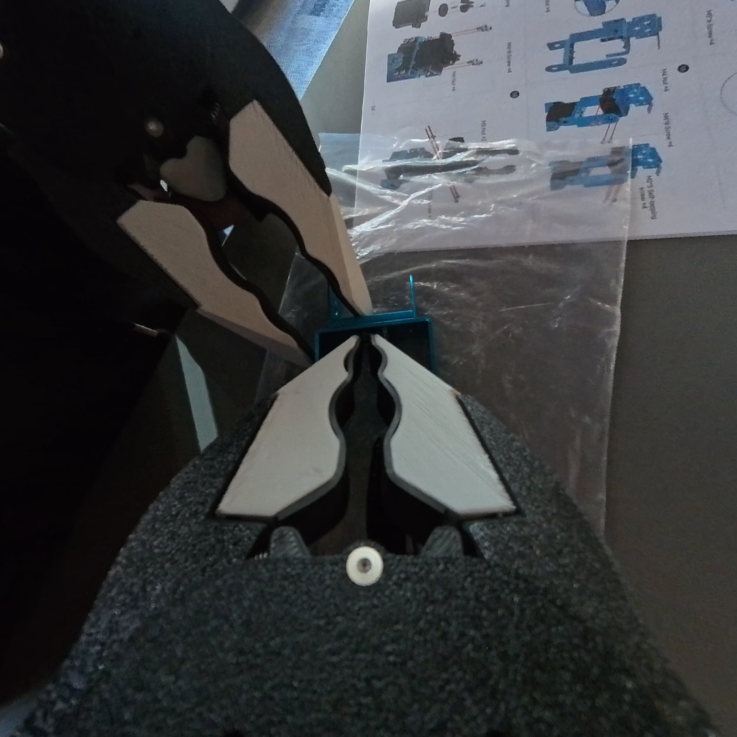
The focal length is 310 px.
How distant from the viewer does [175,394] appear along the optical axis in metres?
0.189

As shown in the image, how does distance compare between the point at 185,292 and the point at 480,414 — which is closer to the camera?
the point at 480,414

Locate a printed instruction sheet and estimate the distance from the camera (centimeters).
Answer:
(558, 119), 17.8 centimeters

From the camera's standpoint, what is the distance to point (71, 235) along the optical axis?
16.2cm

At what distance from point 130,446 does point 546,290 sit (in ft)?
0.828

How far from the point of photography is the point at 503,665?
41mm

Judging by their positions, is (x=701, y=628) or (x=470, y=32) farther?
(x=470, y=32)

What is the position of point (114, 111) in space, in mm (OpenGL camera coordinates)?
(-86, 87, -105)

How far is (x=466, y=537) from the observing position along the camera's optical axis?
60mm

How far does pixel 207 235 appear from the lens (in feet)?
0.414

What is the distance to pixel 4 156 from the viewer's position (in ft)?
0.454

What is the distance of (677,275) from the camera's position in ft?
0.489

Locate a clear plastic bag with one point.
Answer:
(538, 339)

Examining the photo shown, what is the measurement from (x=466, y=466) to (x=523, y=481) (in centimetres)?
1.2

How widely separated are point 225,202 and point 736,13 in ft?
0.957

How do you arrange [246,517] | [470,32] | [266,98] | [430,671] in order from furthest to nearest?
[470,32], [266,98], [246,517], [430,671]

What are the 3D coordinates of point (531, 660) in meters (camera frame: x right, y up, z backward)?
(0.022, -0.039, -0.042)

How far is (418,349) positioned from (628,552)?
0.406ft

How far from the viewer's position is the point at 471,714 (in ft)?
0.123
